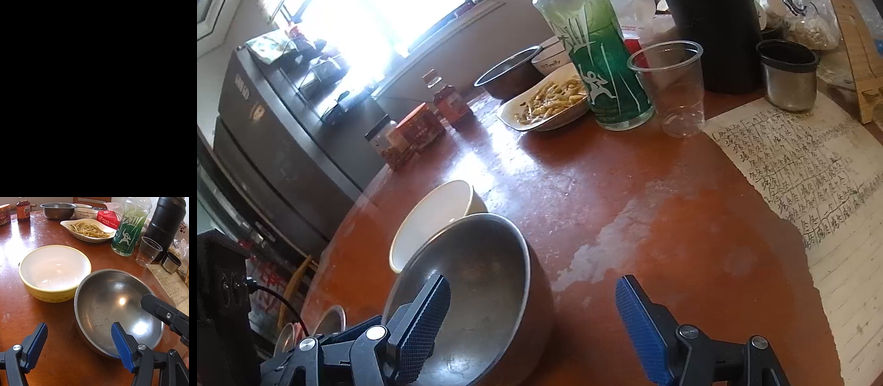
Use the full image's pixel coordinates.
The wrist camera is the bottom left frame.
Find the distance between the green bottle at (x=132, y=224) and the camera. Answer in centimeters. That's 24.0 centimeters.
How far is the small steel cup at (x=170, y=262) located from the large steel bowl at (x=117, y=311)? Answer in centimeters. Around 29.2 centimeters.
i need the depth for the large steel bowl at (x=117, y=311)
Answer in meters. 0.159 meters or so.
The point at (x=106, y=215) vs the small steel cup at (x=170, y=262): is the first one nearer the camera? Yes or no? no
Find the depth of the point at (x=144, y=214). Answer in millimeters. Its depth is about 216 millimeters.
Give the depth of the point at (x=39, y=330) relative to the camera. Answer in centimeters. 9.3 centimeters.
